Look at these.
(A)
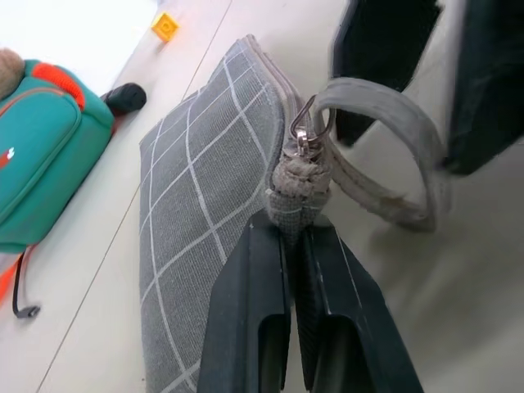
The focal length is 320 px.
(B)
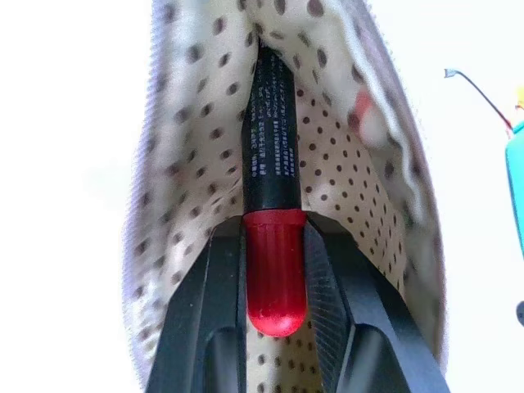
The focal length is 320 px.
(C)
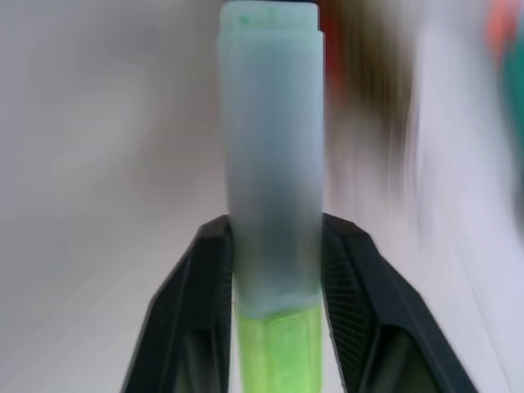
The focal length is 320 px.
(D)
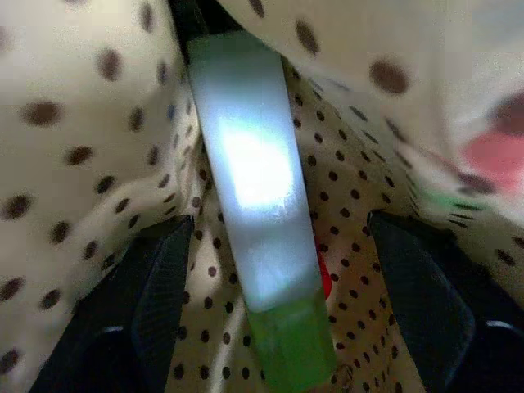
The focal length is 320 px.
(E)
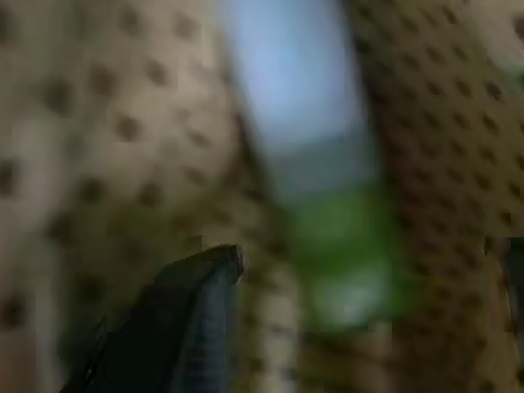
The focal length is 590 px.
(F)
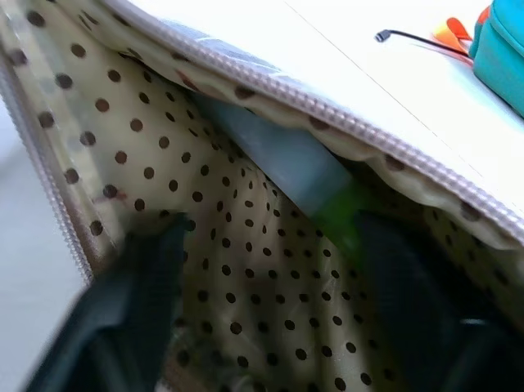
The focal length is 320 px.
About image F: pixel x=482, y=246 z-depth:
6.3 centimetres
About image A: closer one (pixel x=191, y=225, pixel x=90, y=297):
Pixel x=191, y=225
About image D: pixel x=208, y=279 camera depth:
11.3 centimetres
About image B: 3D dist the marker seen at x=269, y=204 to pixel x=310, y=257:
1.9 centimetres
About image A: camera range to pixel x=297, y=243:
7.5 centimetres
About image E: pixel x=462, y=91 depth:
10.4 centimetres
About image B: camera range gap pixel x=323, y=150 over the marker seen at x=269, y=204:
3.8 centimetres
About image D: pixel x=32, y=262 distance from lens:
6.1 centimetres
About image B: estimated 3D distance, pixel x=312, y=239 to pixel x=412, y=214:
2.7 centimetres
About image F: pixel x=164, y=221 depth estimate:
8.5 centimetres
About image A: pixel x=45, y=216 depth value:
39.3 centimetres
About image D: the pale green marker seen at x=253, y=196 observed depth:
9.7 centimetres
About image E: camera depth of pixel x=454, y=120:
11.2 centimetres
